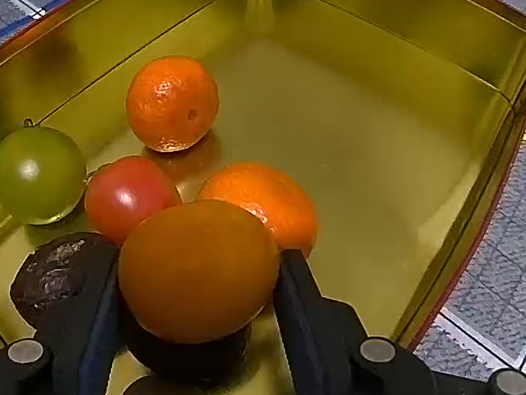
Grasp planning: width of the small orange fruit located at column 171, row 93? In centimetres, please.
3.5
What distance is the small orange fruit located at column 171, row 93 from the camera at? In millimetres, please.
173
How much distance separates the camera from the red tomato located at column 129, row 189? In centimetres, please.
15.3
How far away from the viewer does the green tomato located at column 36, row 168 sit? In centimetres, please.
15.8
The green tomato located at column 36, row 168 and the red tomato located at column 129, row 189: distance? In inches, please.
1.4
